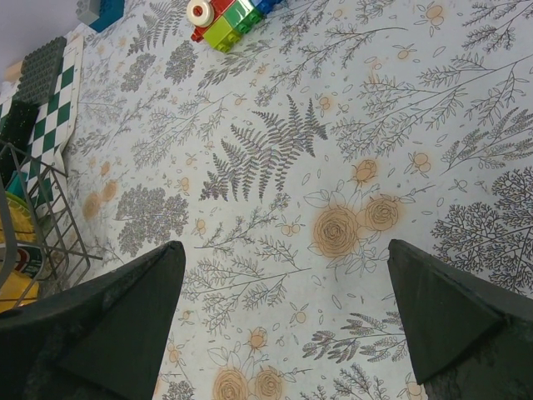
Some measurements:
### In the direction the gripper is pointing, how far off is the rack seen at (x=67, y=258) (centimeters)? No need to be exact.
17

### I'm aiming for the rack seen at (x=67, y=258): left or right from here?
left

